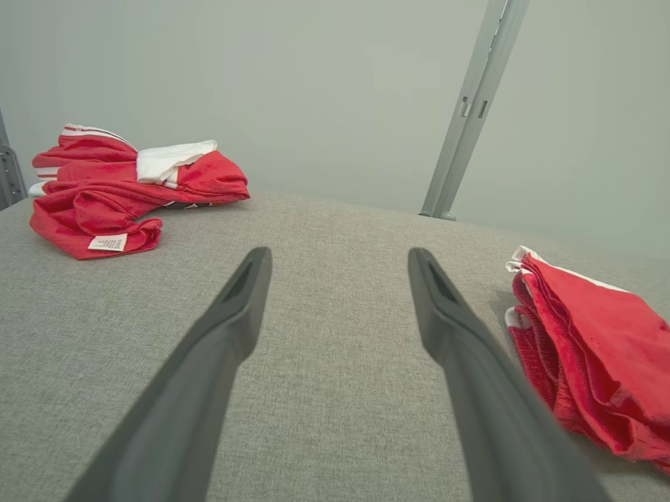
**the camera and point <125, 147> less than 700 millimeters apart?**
yep

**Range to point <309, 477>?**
approximately 173 millimeters

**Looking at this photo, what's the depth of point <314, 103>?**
approximately 591 millimeters

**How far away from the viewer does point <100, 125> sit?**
approximately 607 millimeters

